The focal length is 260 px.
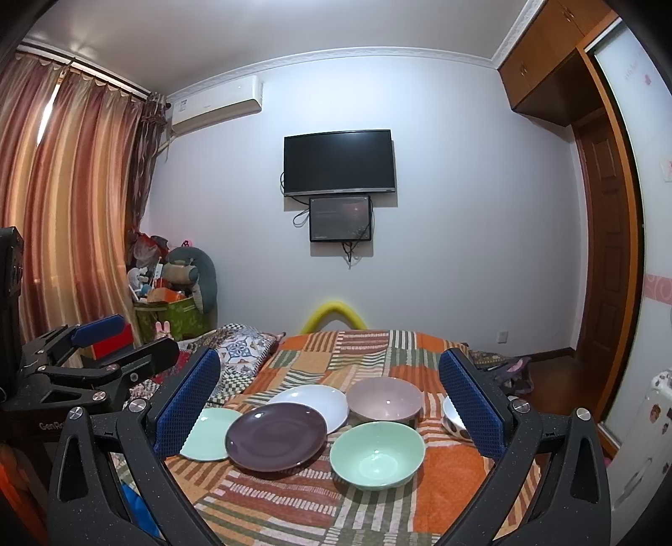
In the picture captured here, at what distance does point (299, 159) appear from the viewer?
160.6cm

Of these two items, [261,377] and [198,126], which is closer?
[261,377]

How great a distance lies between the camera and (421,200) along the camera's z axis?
1599 mm

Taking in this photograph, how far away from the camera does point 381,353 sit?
0.85 m

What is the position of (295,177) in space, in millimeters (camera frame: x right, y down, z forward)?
(-226, -680, 1626)

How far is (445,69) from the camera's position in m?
1.42

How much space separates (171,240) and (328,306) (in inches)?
57.12

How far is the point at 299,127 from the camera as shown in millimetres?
1656

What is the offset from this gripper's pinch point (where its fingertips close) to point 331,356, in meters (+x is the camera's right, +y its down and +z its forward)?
(0.006, 0.244, 0.781)

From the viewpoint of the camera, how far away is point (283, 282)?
1.80 m

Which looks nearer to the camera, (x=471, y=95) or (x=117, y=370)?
(x=117, y=370)

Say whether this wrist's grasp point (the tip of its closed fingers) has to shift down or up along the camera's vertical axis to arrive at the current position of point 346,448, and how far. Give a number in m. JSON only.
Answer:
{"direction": "down", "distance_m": 0.239}

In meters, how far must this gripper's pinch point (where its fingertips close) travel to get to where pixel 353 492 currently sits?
0.32

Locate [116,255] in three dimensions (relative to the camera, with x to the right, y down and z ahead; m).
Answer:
(-1.556, -0.170, 1.424)

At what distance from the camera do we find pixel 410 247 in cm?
164.9

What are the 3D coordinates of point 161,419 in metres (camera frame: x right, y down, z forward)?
(-0.055, 0.047, 0.064)

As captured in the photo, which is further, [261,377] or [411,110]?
[411,110]

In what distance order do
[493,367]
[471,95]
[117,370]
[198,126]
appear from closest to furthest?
[117,370] < [493,367] < [471,95] < [198,126]

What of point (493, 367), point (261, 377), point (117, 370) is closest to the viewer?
point (117, 370)

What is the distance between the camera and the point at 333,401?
1.770ft

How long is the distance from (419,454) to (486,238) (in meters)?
1.67

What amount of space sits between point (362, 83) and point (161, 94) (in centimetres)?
189.5

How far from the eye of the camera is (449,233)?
5.242 ft

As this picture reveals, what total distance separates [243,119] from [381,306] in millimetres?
1789

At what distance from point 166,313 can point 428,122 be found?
223.5cm

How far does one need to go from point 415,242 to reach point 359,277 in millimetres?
440

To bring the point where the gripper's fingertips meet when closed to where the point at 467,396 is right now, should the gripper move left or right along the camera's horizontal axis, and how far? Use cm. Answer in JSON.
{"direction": "right", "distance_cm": 5.3}
